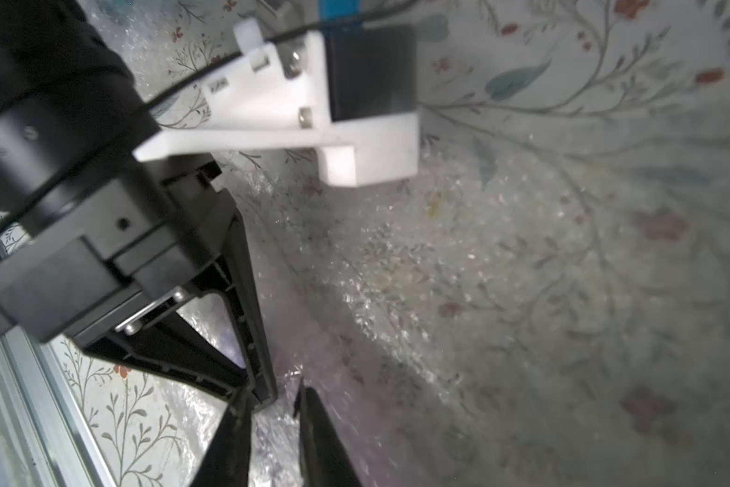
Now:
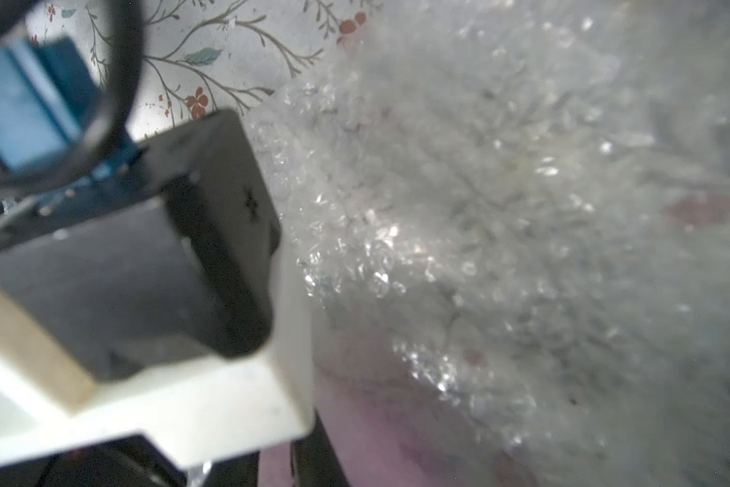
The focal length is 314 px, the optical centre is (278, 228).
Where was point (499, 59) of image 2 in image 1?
[382, 226]
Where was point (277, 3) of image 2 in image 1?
[271, 155]
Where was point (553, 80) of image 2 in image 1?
[402, 243]
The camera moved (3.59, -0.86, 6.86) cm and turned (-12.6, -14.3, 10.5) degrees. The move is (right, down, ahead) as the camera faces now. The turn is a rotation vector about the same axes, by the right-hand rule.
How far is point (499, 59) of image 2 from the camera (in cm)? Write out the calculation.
In image 1: (382, 226)
Lens distortion: small, but non-square pixels can throw off triangulation
Estimated depth ≈ 9.2 cm
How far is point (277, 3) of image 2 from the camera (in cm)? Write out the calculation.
In image 1: (271, 155)
Lens distortion: small, but non-square pixels can throw off triangulation
Estimated depth ≈ 13.5 cm
